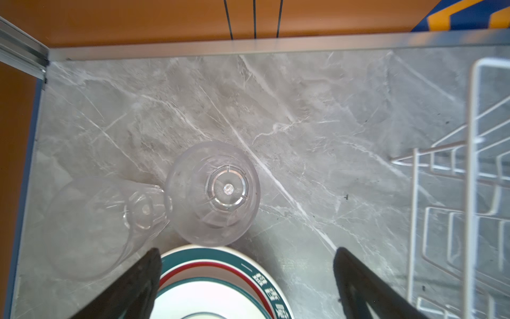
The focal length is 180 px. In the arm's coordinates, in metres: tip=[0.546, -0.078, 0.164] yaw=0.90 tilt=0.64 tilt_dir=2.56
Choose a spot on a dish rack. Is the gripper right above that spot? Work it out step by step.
Dish rack: pixel (455, 161)
Spot straight below the gripper: (253, 220)
Error right in the picture: about 0.260 m
Error up in the picture: about 0.067 m
Picture right, in the arm's axes = (cos(yaw), sin(yaw)) = (cos(0.90), sin(0.90)) = (0.622, 0.783)
Picture up, in the arm's axes = (-sin(yaw), cos(yaw)) = (-0.783, 0.622)
Move = error right * picture right + error up * picture up = 0.260 * (0.622, 0.783) + 0.067 * (-0.783, 0.622) = (0.109, 0.245) m
New position = tip + move = (0.546, -0.078) + (0.109, 0.245) = (0.655, 0.167) m
Length of the move = sqrt(0.109^2 + 0.245^2) = 0.268 m
Lined up (within 0.02 m)? 0.268 >= 0.02, so no
